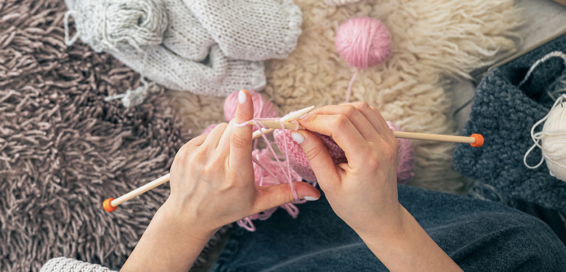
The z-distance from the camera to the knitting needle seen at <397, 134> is 25.0 inches.
